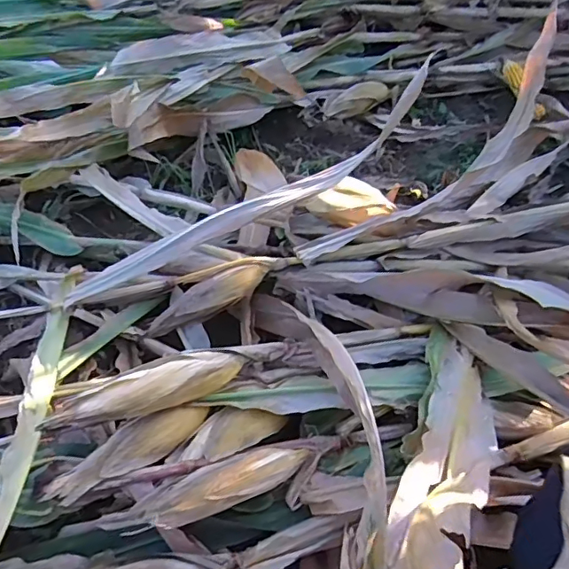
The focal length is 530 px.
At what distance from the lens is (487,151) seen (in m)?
1.004

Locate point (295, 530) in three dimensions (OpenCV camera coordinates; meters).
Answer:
(0.015, 0.324, 0.696)

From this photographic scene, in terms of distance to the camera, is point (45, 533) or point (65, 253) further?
point (65, 253)

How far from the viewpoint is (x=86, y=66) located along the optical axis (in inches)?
51.37

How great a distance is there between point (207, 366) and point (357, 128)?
787mm

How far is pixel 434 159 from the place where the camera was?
51.14 inches

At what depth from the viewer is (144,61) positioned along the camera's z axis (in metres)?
1.187

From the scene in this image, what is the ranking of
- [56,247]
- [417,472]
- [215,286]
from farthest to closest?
1. [56,247]
2. [215,286]
3. [417,472]

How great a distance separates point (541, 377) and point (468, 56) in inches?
44.05

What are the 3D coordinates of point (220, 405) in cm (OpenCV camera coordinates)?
(-9.4, 17.6, 77.0)

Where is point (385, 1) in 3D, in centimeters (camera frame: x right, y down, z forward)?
(27.2, -76.7, 142.9)

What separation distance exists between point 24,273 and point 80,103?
446 mm

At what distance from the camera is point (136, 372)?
0.712 meters

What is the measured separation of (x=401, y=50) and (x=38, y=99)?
0.927 meters

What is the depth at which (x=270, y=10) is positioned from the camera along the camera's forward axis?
1.485 metres

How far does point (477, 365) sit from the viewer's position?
79.7 cm

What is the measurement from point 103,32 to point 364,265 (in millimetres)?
1019

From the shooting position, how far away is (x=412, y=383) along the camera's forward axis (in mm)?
789

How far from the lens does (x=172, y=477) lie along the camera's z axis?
701 mm

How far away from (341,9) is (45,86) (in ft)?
2.712

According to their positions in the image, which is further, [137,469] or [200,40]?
[200,40]

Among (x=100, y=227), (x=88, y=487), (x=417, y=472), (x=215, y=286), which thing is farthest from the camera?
(x=100, y=227)

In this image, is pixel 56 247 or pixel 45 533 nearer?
pixel 45 533
